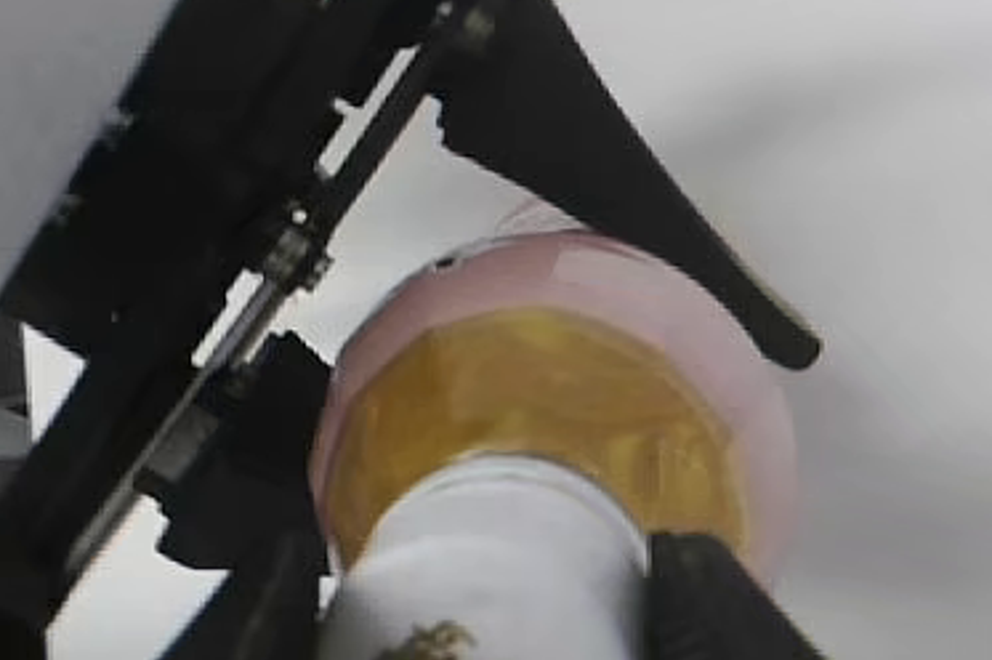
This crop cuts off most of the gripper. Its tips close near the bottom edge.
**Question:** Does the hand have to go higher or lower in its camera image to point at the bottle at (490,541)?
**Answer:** That's a move up.

